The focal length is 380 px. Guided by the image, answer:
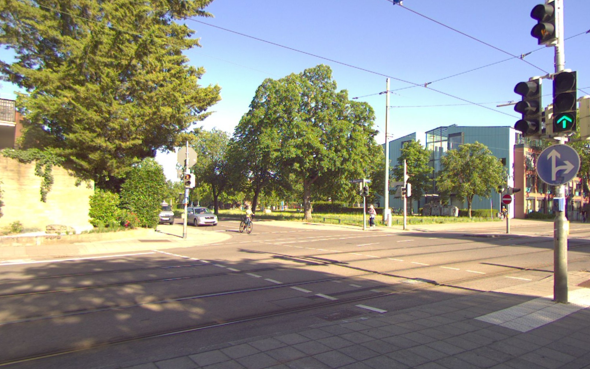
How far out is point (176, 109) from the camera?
15.7 metres

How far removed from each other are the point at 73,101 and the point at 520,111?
44.3 feet

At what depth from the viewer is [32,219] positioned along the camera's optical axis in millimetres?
14951

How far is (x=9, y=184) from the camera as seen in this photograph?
14539mm

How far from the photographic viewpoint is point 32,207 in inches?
590

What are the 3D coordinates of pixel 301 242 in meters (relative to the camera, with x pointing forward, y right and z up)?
(15.13, 0.24, -2.19)

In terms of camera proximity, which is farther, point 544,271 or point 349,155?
point 349,155

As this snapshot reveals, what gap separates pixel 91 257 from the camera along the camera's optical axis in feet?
32.2

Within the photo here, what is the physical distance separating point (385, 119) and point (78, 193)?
2399 centimetres

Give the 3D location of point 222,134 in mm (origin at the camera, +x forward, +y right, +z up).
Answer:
(50186, -9544, 6351)

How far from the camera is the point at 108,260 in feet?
30.2

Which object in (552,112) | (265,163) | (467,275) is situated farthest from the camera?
(552,112)

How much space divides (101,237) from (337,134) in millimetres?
20182

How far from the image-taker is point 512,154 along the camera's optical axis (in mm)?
59784

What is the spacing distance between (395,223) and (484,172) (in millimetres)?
22217

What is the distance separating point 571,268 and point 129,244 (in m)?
12.8

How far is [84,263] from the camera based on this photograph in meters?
8.53

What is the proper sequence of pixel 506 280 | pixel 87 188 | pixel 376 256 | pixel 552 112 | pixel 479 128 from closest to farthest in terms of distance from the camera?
pixel 506 280, pixel 376 256, pixel 87 188, pixel 552 112, pixel 479 128

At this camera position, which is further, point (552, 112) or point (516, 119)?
point (552, 112)

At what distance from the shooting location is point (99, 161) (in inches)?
627

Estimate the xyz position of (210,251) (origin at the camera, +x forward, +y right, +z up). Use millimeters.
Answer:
(11058, -2495, -1900)

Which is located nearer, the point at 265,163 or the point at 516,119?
the point at 516,119

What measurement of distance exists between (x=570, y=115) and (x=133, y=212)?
62.2 metres
